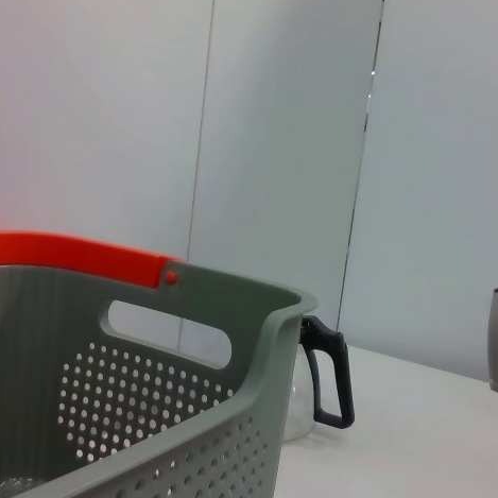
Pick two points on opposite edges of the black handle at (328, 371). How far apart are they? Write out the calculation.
Physical span ≈ 10.6 cm
Endpoints: (319, 320), (339, 428)
Apparent span = sqrt((339 - 319)^2 + (428 - 320)^2) = 110 px
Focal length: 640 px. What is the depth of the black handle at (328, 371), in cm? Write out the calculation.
Depth = focal length * physical span / apparent span = 640 * 10.6 / 110 = 61.7 cm
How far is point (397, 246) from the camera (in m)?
0.975
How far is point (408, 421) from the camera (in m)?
0.719
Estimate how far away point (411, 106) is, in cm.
94.8
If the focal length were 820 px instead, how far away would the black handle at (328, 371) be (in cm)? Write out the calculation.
Depth = focal length * physical span / apparent span = 820 * 10.6 / 110 = 79.0 cm
